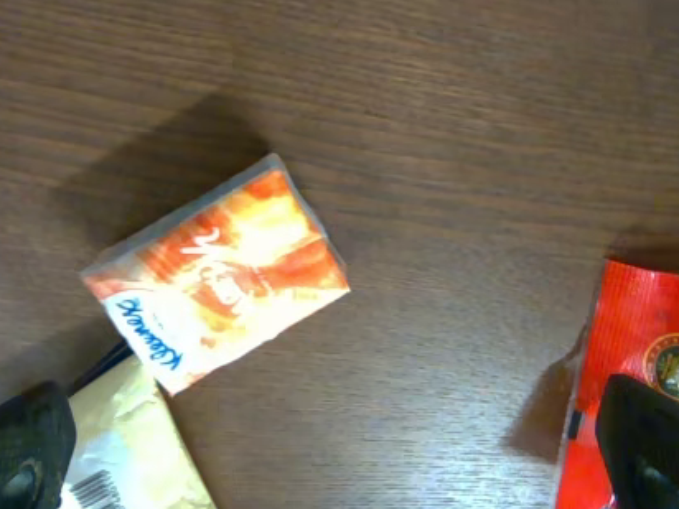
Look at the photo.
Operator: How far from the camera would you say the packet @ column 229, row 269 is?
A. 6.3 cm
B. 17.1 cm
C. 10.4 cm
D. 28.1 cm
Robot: B
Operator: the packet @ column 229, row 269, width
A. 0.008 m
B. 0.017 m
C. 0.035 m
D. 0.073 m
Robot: D
